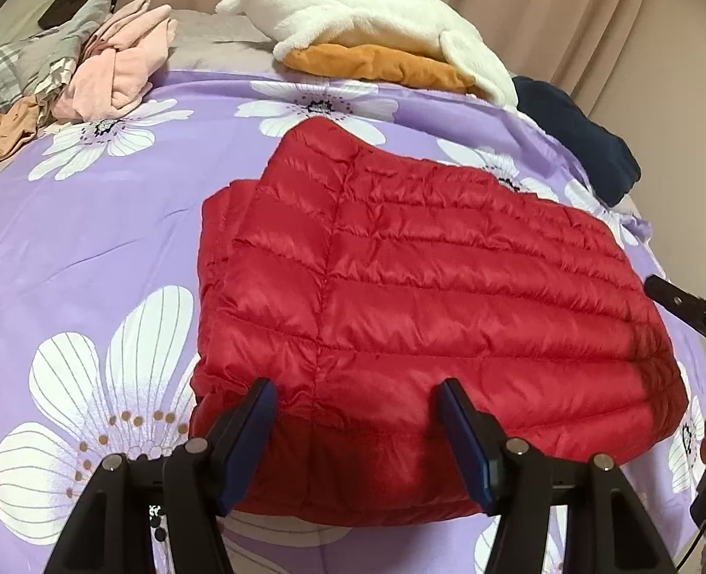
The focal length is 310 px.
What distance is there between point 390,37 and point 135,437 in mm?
538

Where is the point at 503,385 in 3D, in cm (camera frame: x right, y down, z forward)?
(5.9, 3.8, 10.7)

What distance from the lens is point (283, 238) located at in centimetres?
12.6

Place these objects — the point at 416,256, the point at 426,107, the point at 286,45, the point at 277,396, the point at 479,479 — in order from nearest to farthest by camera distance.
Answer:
1. the point at 479,479
2. the point at 277,396
3. the point at 416,256
4. the point at 286,45
5. the point at 426,107

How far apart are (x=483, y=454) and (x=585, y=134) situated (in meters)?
0.626

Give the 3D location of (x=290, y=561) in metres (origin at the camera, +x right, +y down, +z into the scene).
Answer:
(-0.028, 0.119, 0.095)

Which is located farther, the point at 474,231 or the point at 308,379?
the point at 474,231

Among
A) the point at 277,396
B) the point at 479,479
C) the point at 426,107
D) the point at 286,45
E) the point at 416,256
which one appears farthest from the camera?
the point at 426,107

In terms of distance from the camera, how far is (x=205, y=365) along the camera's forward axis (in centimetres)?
9.6

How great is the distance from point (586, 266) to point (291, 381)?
0.604ft

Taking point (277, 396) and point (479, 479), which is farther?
point (277, 396)

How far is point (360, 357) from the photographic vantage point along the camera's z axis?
0.108 meters

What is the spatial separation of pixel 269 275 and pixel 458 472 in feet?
0.330

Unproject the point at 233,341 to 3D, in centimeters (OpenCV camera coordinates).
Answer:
(-4.0, 1.8, 9.9)

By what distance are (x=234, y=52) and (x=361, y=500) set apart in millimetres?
575

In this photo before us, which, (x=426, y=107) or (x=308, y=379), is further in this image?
(x=426, y=107)

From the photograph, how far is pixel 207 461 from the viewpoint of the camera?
0.210 feet

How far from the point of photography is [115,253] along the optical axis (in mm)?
170

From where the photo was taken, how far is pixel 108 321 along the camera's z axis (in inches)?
5.46

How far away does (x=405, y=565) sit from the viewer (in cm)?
10.1

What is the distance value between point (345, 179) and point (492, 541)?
21.8cm

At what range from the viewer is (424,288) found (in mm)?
127

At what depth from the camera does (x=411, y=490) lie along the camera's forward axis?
0.292 ft
